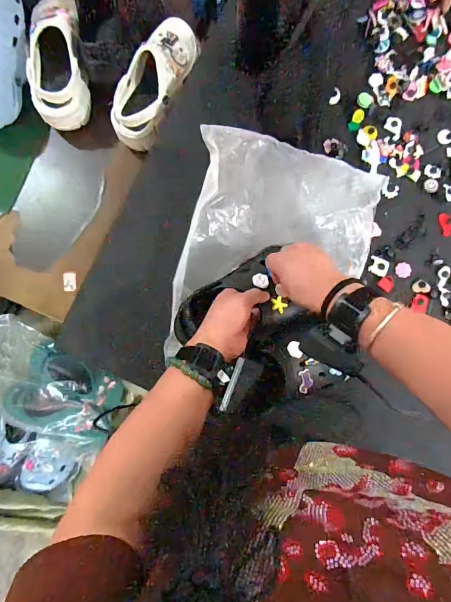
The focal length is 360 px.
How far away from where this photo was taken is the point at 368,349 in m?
0.371

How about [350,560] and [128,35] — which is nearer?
[350,560]

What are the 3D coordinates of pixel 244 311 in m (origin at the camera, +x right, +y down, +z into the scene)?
(0.024, 0.014, 0.458)

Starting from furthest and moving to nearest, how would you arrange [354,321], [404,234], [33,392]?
1. [33,392]
2. [404,234]
3. [354,321]

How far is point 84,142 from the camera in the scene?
0.757 metres

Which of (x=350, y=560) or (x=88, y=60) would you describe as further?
(x=88, y=60)

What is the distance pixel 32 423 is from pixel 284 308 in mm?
731

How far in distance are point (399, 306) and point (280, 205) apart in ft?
0.896

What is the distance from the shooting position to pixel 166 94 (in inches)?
26.46

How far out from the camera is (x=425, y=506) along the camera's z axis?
0.231 meters

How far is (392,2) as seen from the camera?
638mm

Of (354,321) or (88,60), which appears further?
(88,60)

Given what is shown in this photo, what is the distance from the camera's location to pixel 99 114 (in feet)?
2.441

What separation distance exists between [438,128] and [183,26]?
1.614ft

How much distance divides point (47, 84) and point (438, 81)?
70.0 cm

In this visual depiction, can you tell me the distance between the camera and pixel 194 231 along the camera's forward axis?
565mm

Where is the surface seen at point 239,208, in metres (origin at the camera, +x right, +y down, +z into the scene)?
(0.023, -0.143, 0.565)

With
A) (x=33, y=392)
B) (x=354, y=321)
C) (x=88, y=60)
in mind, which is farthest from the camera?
(x=33, y=392)

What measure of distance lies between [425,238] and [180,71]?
52.8cm

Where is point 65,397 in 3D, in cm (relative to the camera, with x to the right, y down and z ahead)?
(-37.8, 23.0, 86.3)

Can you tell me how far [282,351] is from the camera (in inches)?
19.45

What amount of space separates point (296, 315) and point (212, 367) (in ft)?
0.522

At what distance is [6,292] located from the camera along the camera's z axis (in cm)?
72.6
